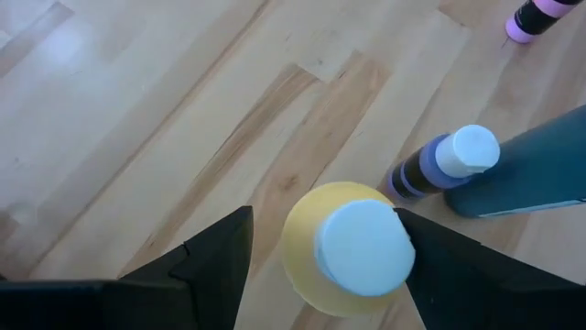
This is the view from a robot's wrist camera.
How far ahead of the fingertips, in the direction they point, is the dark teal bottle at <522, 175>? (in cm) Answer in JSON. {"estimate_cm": 6.9}
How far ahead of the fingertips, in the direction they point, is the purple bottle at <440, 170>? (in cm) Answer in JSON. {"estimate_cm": 7.1}
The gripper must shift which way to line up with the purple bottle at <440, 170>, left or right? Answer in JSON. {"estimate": "right"}
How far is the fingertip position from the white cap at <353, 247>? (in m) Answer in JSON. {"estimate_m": 0.026}
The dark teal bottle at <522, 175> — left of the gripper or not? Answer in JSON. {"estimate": false}
